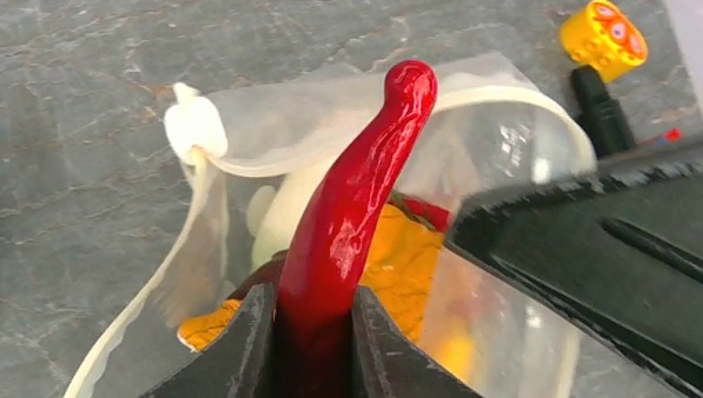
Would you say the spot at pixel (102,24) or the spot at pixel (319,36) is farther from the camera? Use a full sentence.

Between the spot at pixel (102,24) and the spot at pixel (319,36), the one lying at greater depth is the spot at pixel (319,36).

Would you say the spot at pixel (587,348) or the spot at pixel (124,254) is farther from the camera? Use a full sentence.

Between the spot at pixel (587,348) and the spot at pixel (124,254), the one lying at greater depth is the spot at pixel (587,348).

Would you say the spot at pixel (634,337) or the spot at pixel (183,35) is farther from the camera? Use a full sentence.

Between the spot at pixel (634,337) and the spot at pixel (183,35), the one lying at greater depth is the spot at pixel (183,35).

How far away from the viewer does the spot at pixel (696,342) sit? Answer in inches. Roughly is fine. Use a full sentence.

The spot at pixel (696,342) is at a depth of 5 inches.

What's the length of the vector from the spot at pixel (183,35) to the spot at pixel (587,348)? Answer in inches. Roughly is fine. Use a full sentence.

The estimated distance from the spot at pixel (587,348) to the spot at pixel (183,35) is 14 inches.

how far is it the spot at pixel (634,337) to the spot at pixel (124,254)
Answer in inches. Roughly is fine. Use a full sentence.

The 3D distance between the spot at pixel (634,337) and the spot at pixel (124,254) comes to 10 inches.

